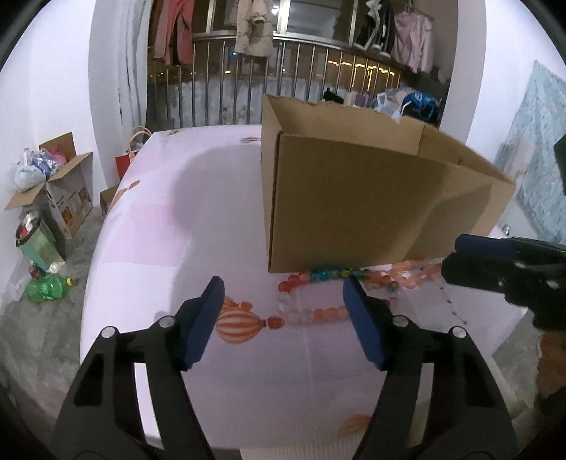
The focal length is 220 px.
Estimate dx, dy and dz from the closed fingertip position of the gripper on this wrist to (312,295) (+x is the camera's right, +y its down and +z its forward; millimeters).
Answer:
(22, 20, 32)

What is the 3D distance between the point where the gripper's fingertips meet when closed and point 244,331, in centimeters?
4.7

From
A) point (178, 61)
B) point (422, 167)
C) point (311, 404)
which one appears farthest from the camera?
point (178, 61)

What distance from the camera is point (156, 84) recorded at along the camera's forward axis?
1640 millimetres

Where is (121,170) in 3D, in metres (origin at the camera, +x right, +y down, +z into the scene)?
(-0.923, -0.310, 0.948)

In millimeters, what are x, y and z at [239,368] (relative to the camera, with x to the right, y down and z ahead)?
(-29, 91, 115)

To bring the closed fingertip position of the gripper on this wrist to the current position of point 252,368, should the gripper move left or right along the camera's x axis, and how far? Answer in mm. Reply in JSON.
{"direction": "left", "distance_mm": 20}

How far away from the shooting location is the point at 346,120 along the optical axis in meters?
0.309

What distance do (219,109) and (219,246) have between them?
2295 mm

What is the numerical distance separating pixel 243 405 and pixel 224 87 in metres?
2.421

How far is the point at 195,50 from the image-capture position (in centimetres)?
149.6

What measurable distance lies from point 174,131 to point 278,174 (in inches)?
20.36

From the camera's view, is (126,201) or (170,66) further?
(170,66)

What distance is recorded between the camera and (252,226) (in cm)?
22.1

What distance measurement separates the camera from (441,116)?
1214mm

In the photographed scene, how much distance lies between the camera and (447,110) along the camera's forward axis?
1.018 metres

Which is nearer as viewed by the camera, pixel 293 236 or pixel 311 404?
pixel 311 404

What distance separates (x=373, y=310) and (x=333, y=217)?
0.248 ft

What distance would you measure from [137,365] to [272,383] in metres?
0.093

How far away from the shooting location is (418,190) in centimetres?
13.4

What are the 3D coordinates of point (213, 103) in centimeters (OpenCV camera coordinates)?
(-74.7, -129.3, 196.1)

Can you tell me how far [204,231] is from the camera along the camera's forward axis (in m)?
0.208

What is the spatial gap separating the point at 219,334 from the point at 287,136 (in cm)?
13.1

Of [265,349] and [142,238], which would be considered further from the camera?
[142,238]

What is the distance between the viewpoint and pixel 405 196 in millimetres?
137

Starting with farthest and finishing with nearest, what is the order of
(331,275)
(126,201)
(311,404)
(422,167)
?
(126,201) > (331,275) > (422,167) > (311,404)

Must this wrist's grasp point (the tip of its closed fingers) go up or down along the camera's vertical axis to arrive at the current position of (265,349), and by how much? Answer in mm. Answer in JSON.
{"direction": "down", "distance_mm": 47}
